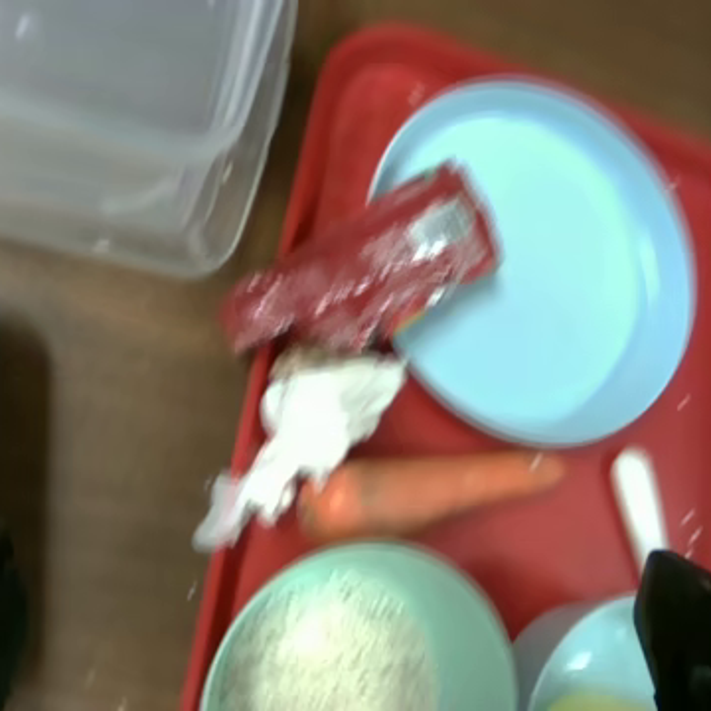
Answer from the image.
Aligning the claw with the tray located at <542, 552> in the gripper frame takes 0.103 m to the right and 0.149 m down.
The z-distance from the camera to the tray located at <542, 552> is 0.309 m.
